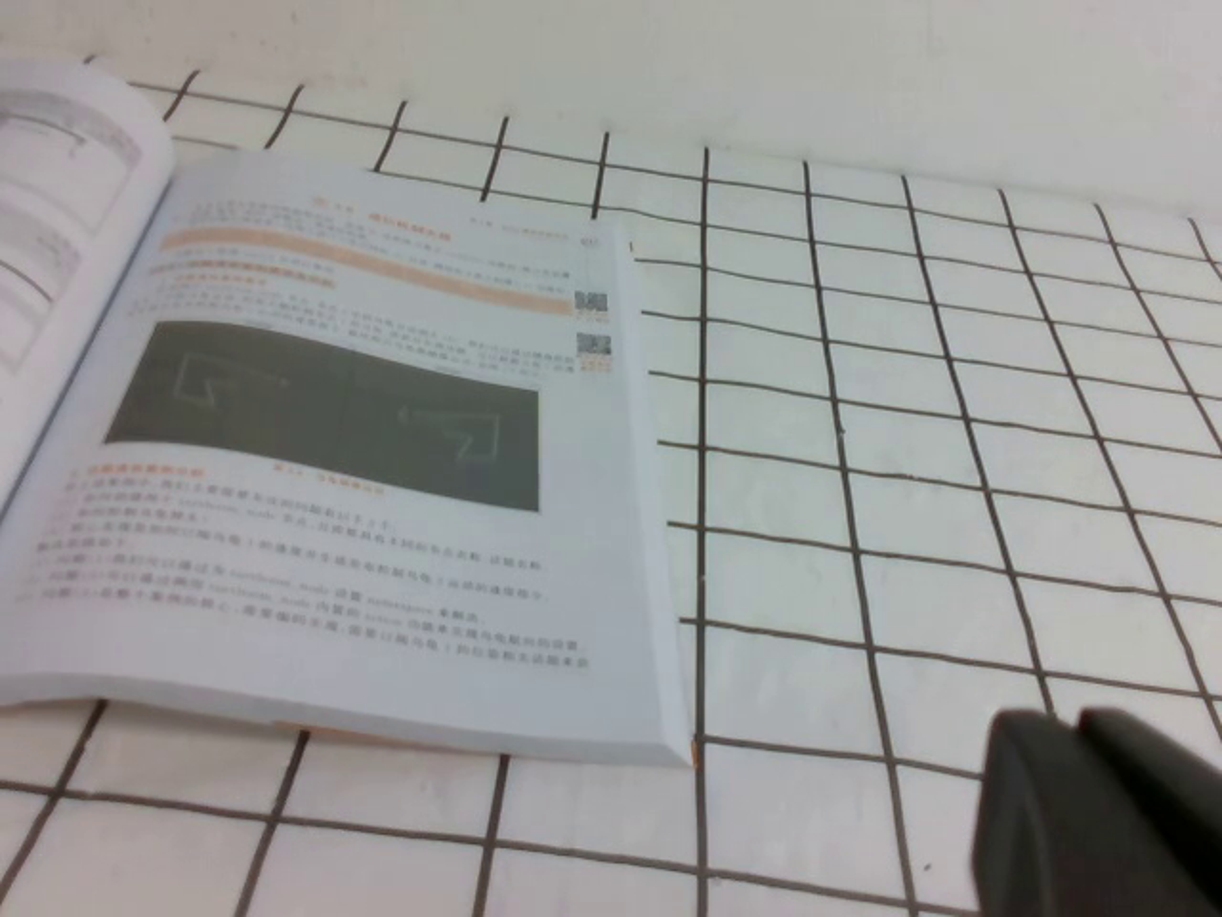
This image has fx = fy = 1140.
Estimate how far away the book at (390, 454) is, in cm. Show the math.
Real span ≈ 17.7 cm
Endpoints: (50, 421), (652, 481)
Apparent span = √((652 - 50)² + (481 - 421)²) = 605 px
Distance from the camera = focal length · real span / apparent span = 1140 · 17.7 / 605 = 33.4 cm
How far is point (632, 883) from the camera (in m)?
0.261
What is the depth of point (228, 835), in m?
0.256
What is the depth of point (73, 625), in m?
0.276
